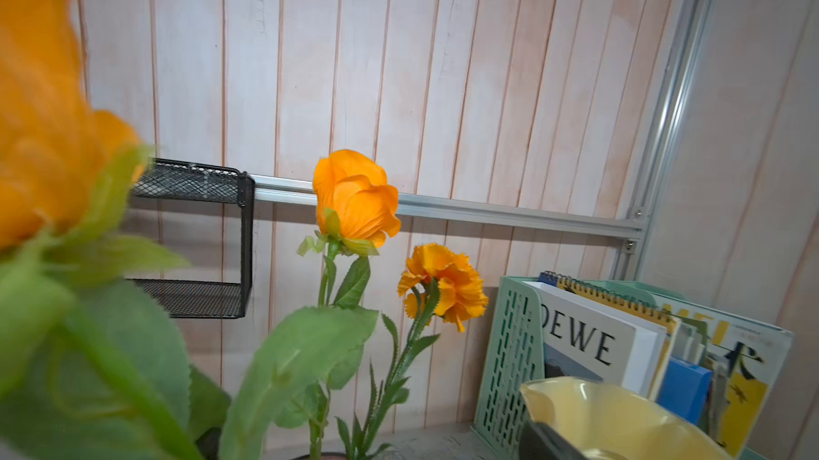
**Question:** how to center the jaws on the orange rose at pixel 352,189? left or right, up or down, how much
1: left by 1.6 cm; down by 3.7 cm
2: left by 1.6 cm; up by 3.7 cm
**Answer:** 2

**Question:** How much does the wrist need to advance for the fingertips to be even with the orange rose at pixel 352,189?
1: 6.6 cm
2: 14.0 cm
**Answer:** 2

